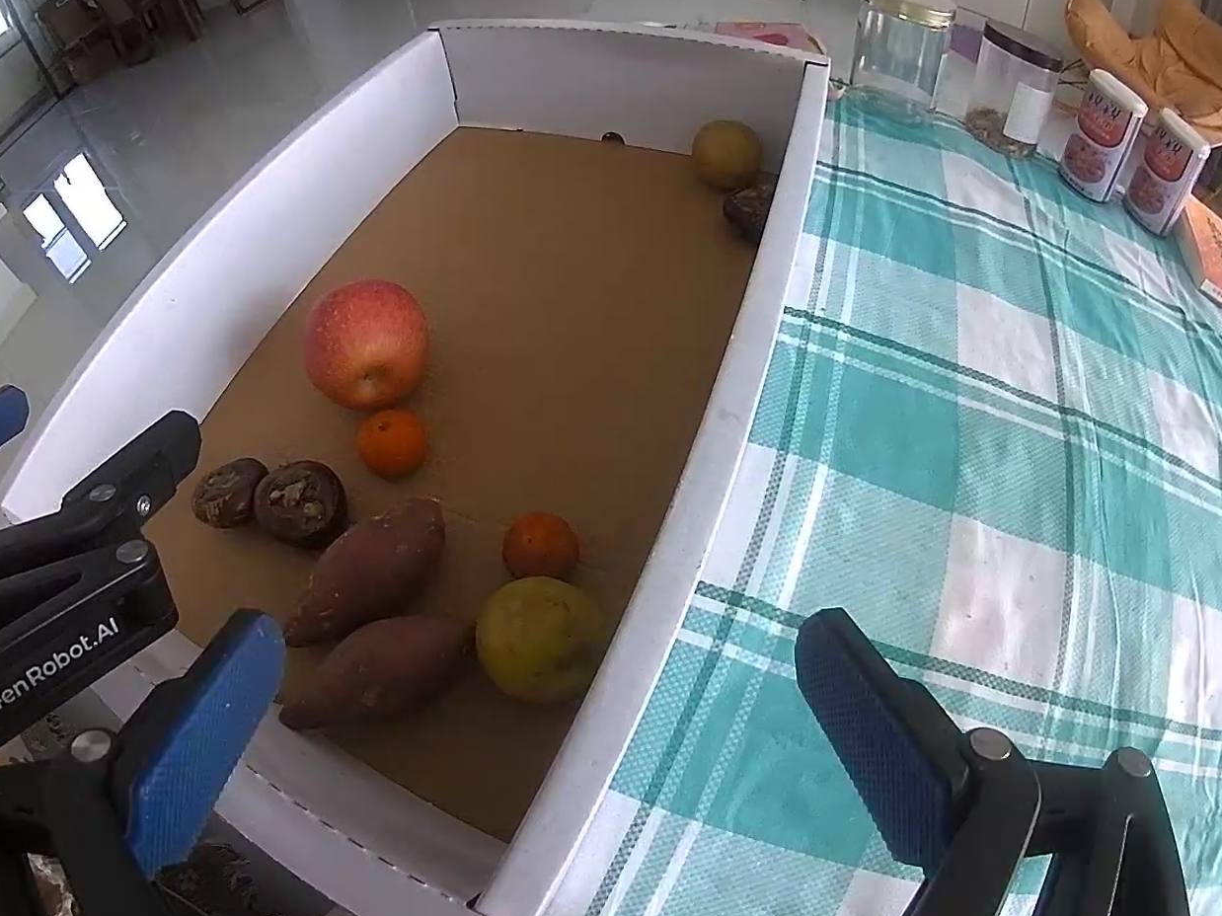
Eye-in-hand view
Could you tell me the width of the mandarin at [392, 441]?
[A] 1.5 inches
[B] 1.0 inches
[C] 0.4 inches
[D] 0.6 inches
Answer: A
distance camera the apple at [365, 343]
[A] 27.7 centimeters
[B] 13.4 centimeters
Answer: A
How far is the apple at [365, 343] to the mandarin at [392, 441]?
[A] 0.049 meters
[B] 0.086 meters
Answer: A
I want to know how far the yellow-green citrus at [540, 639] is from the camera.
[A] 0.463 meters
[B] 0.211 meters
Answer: B
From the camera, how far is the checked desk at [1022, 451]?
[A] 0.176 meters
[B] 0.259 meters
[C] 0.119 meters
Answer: B
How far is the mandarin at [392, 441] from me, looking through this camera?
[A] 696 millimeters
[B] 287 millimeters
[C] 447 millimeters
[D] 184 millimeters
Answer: B
